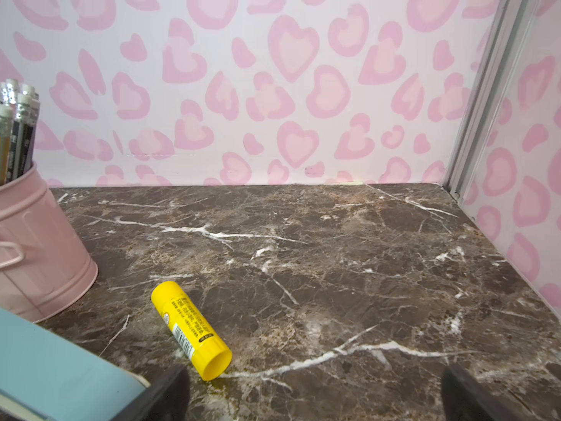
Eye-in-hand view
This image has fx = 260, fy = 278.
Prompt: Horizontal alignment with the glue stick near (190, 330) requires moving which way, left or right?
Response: Left.

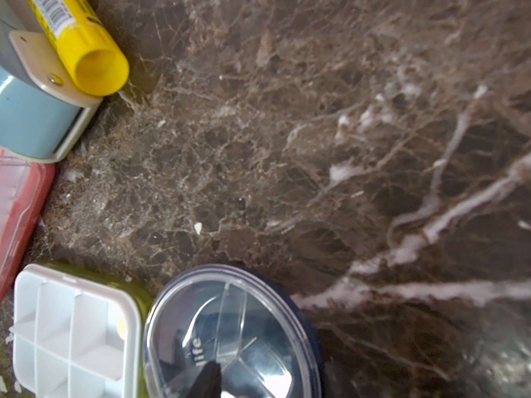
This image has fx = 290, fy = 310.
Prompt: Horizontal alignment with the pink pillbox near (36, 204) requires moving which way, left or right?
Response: Left.

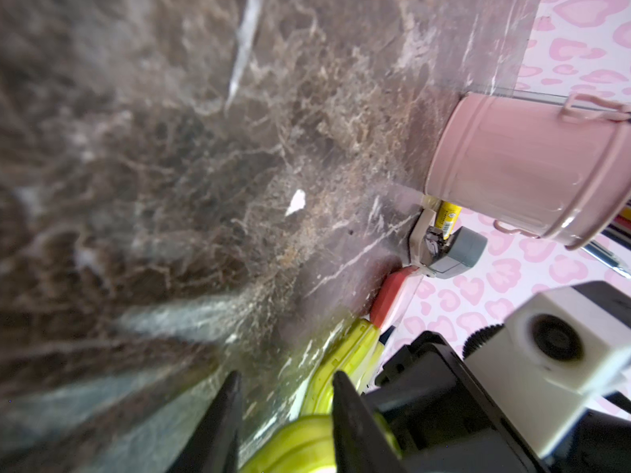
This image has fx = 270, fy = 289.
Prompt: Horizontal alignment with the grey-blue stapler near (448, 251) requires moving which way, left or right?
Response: Right.

